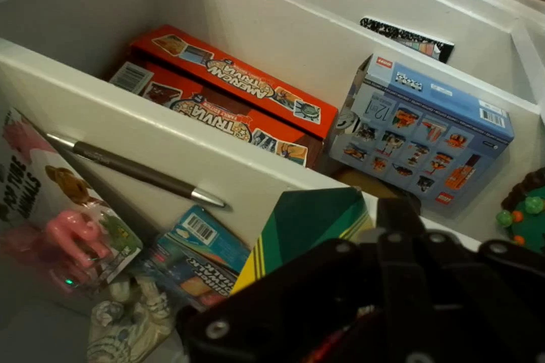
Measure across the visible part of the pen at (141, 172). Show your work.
Real span ≈ 14.0 cm
Endpoints: (46, 135), (231, 208)
Apparent span = sqrt((231 - 46)^2 + (208 - 135)^2) = 199 px
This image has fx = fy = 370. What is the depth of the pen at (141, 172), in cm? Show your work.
Depth = focal length * real span / apparent span = 370 * 14.0 / 199 = 26.0 cm
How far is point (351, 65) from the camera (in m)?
0.477
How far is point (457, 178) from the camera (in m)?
0.479
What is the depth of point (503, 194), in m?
0.550
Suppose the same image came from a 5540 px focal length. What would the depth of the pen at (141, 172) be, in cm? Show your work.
Depth = focal length * real span / apparent span = 5540 * 14.0 / 199 = 389.7 cm
